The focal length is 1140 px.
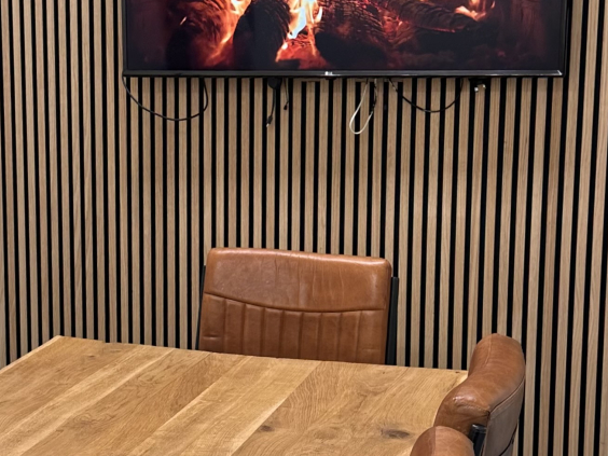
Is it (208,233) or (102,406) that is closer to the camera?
(102,406)

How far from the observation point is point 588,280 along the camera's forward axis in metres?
3.97

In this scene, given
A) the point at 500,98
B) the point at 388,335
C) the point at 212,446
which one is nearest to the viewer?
the point at 212,446

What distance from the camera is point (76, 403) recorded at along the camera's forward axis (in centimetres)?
252

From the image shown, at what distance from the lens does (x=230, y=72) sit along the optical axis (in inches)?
154

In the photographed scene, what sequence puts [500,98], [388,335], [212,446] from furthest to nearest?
[500,98]
[388,335]
[212,446]

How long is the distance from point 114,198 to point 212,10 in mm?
843

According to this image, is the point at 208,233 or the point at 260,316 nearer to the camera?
the point at 260,316

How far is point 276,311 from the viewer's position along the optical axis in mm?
3299

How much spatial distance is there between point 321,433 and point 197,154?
1966mm

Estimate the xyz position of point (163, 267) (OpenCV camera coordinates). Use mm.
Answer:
(-533, 152, 4295)

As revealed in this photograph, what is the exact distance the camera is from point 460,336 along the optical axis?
4099mm

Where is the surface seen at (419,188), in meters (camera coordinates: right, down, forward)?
(0.40, -0.14, 4.00)

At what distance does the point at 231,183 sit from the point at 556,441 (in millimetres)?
1463

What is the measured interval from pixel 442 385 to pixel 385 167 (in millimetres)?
1410

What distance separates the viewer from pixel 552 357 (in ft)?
13.3

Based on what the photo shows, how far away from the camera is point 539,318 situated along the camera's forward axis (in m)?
4.03

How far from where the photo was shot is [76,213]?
433 centimetres

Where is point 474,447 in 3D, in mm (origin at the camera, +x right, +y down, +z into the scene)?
(278, 361, 1913)

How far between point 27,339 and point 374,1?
1.94 metres

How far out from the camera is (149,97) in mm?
4153

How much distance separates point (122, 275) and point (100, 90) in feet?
2.35

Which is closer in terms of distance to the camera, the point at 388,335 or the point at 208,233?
the point at 388,335
